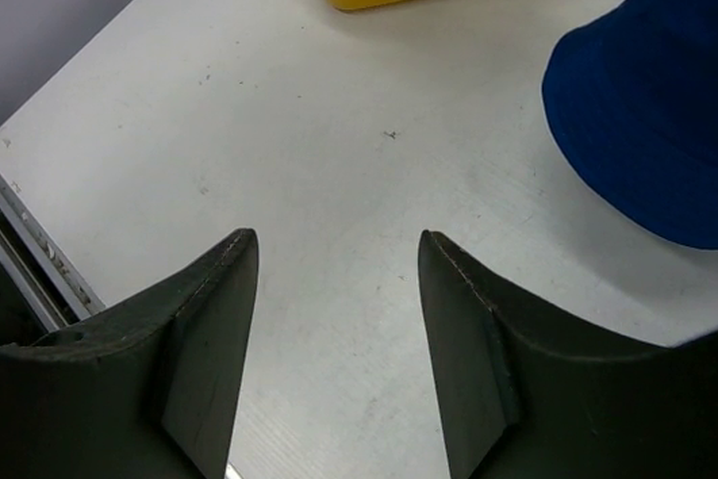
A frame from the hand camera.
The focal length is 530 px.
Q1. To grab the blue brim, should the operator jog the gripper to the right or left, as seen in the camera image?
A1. right

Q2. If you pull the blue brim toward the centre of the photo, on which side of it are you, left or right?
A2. left

